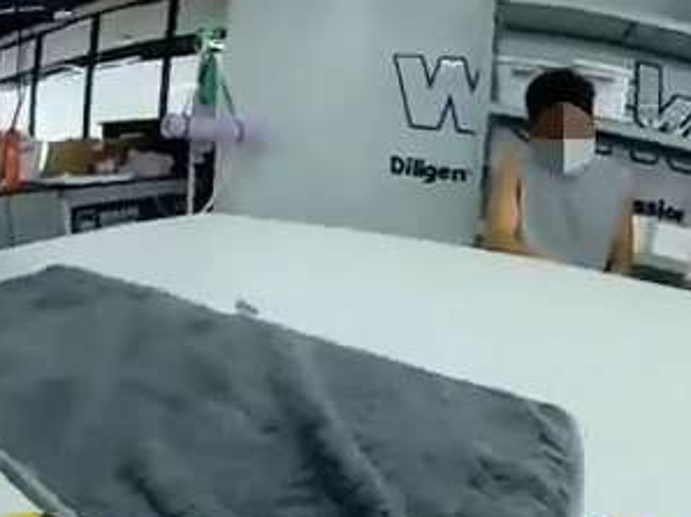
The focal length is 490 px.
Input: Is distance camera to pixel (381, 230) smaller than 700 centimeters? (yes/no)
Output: Yes
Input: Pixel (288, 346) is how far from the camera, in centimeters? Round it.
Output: About 44 centimeters from the camera.
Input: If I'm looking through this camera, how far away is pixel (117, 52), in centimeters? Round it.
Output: Somewhere near 394 centimeters.
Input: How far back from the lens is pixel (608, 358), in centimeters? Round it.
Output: Pixel (608, 358) sits about 51 centimeters away.
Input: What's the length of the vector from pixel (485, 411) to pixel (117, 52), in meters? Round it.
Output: Straight line: 4.70 meters.
